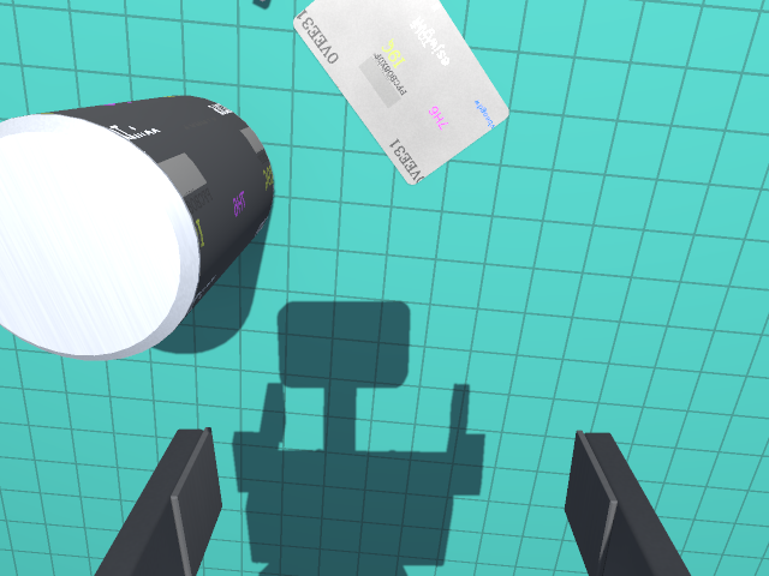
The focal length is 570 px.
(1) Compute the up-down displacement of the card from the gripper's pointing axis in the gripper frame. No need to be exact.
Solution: 78 mm up
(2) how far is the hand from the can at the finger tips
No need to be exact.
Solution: 99 mm
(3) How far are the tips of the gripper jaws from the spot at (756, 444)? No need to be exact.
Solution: 269 mm
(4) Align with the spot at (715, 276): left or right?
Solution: Right
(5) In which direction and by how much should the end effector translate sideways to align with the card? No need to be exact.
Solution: 4 mm to the right
